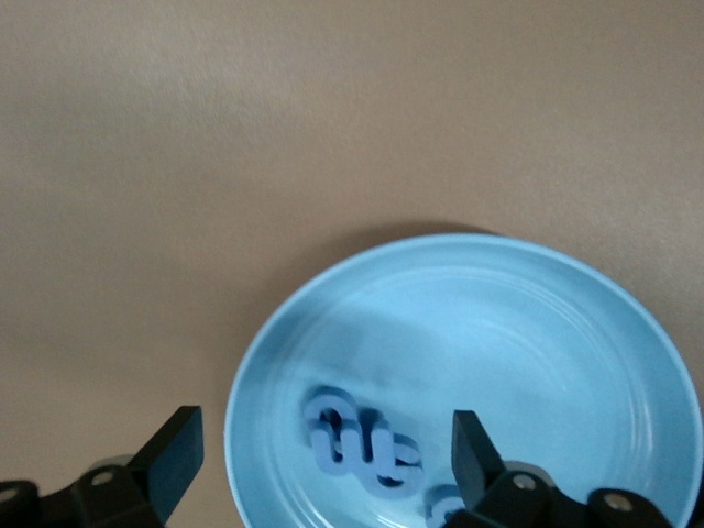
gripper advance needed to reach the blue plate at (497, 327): 2.6 centimetres.
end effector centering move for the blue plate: Right 7.3 centimetres; up 3.4 centimetres.
